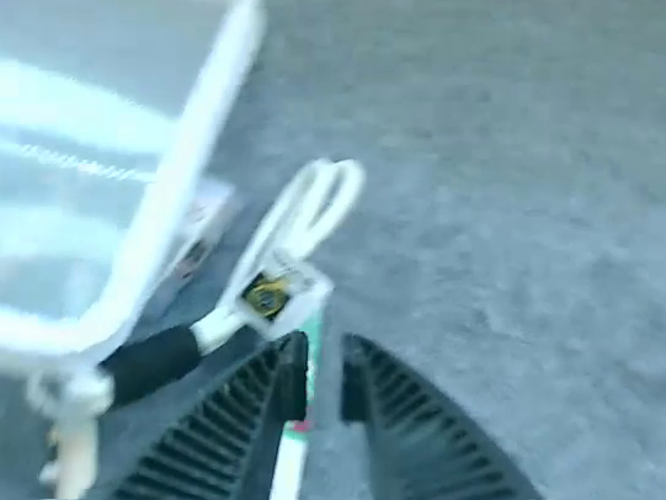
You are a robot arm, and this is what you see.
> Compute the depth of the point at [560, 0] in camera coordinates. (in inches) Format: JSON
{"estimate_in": 10.7}
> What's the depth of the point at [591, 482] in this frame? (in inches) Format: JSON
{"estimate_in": 7.2}
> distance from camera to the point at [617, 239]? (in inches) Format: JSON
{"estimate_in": 8.6}
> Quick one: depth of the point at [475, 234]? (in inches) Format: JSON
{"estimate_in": 8.7}
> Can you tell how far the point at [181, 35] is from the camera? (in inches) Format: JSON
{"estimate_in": 10.9}
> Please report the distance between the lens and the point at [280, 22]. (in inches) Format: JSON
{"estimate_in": 10.9}
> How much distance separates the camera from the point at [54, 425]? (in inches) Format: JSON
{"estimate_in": 7.7}
